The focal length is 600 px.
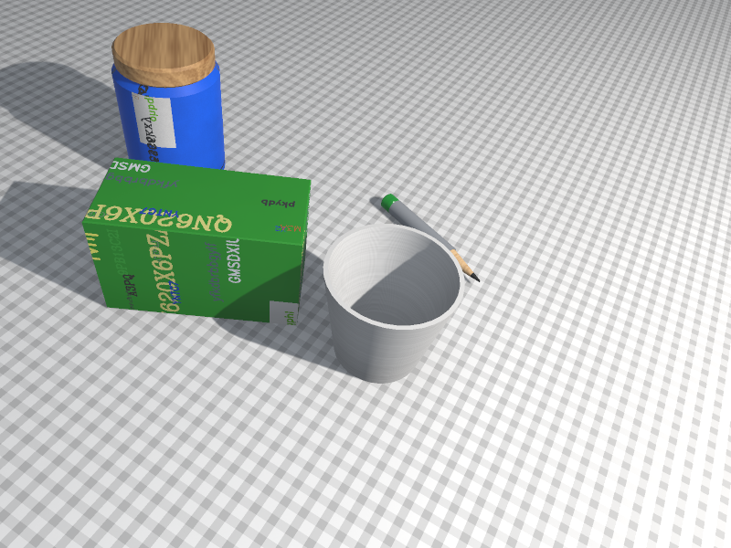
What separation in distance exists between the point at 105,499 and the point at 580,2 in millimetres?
903

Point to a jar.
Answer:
(169, 95)

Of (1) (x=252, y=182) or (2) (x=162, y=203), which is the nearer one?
(2) (x=162, y=203)

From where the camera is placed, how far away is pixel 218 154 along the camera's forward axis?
19.74 inches

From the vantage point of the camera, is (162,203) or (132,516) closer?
(132,516)

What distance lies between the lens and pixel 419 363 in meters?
0.42

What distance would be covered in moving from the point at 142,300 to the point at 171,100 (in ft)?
0.48

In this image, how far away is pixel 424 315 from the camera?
1.367 feet

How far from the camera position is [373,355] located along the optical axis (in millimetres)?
371

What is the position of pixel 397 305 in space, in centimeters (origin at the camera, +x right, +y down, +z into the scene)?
(2.3, 2.3, 43.4)

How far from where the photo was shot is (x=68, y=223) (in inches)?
18.40

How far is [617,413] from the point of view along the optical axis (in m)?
0.41

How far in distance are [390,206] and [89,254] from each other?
24.0 cm

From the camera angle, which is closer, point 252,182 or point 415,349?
point 415,349

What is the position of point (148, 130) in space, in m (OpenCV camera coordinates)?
(-0.163, -0.108, 0.453)

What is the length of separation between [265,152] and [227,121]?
6.0cm

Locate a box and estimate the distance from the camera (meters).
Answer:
[199,240], 0.368 meters

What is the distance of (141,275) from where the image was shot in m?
0.39

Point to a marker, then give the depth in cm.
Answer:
(418, 223), 49.8 cm

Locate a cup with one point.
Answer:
(388, 293)

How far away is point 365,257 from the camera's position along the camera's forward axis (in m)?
0.41
